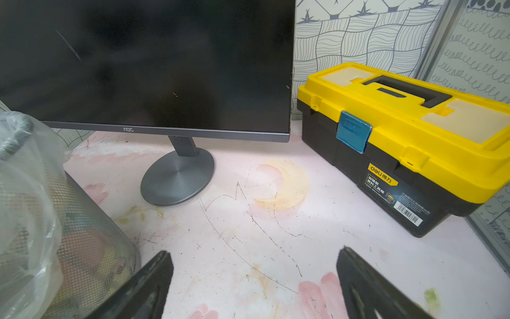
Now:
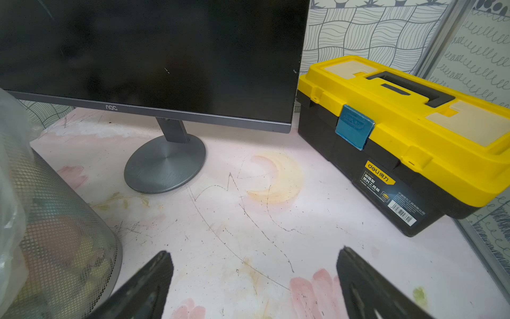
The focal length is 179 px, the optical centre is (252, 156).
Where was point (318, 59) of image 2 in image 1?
[317, 68]
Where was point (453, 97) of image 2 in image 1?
[450, 96]
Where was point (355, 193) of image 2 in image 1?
[360, 196]
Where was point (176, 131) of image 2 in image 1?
[186, 146]
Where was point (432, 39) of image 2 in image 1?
[429, 39]
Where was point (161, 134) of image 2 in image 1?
[172, 149]
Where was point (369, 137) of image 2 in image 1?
[368, 140]
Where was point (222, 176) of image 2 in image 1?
[230, 186]
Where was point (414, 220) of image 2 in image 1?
[421, 220]
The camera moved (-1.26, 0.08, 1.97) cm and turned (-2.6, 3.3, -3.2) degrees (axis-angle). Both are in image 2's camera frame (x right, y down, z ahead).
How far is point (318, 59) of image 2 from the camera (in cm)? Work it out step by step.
Match in image 1: (317, 68)
Lens distortion: small, but non-square pixels can throw off triangulation
Depth by eye ≈ 51.5 cm
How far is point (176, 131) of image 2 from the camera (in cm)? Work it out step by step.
Match in image 1: (186, 146)
Lens distortion: small
Corrected for the turn = (186, 146) rotated by (2.6, -3.3, 3.2) degrees = (175, 133)
Parallax in y = 133 - 131 = 2 px, too small to triangulate
Depth by eye ≈ 47.4 cm
